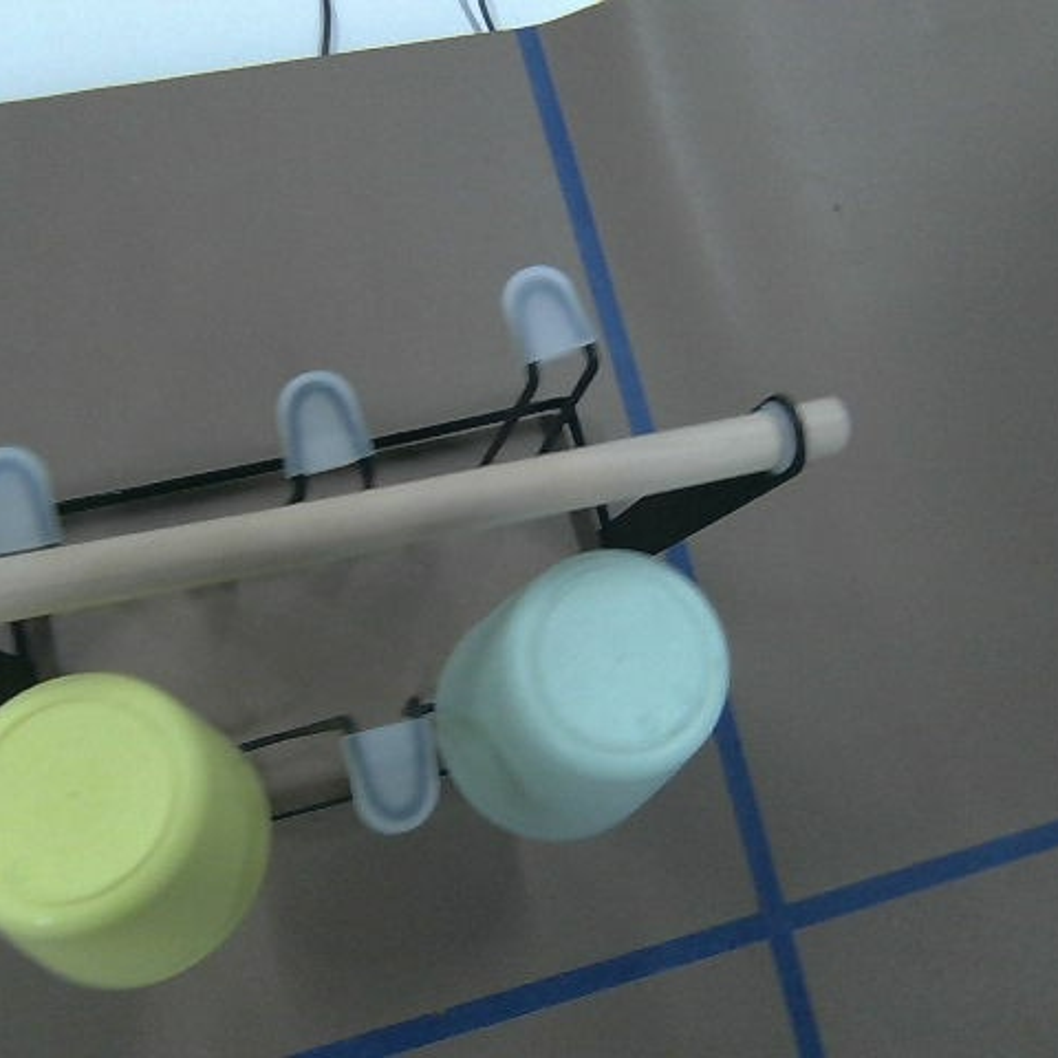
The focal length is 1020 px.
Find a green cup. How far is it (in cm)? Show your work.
Pixel: (587, 695)
Opposite edges: (503, 606), (662, 783)
Size in the image = √((662 - 503)² + (783 - 606)²) = 238 px
Real size ≈ 5.9 cm
Distance from the camera = focal length · real size / size in the image = 1020 · 5.9 / 238 = 25.3 cm
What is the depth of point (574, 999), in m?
0.386
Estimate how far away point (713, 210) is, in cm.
46.2
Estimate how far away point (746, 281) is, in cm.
45.7
